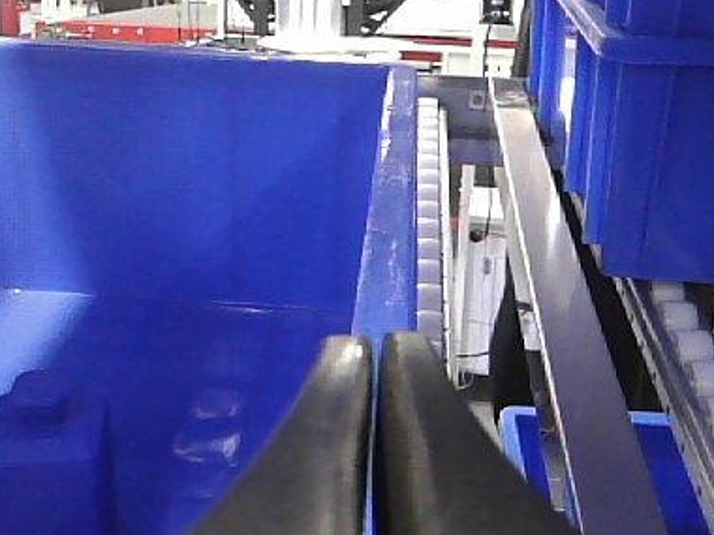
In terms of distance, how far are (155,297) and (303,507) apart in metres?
0.547

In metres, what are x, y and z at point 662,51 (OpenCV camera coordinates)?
(0.187, -0.133, 0.559)

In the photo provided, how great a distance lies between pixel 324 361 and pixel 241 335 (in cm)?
47.2

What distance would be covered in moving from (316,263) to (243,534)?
0.521 meters

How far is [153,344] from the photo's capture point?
22.31 inches

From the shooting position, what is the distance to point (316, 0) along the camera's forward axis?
233.5 centimetres

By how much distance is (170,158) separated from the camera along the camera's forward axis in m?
0.569

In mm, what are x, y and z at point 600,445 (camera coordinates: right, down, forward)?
(120, 87, 468)

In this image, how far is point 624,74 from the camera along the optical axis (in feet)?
1.899

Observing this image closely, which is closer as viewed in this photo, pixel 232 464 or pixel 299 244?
pixel 232 464

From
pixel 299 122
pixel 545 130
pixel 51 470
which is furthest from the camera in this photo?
pixel 545 130

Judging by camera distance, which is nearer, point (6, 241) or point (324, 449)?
point (324, 449)

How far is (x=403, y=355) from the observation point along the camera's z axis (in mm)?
115

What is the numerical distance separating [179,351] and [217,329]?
0.030m

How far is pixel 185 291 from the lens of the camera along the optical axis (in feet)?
2.000

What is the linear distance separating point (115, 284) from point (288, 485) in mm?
548

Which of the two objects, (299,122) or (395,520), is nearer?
(395,520)

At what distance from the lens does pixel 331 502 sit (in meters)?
0.081

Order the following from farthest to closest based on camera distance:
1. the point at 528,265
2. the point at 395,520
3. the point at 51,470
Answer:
the point at 528,265
the point at 51,470
the point at 395,520

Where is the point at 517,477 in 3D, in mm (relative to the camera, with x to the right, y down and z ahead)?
(14, 19, 86)

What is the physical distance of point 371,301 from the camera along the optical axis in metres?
0.288

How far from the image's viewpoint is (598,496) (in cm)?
43.6

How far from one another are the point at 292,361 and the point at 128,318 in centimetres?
11.4
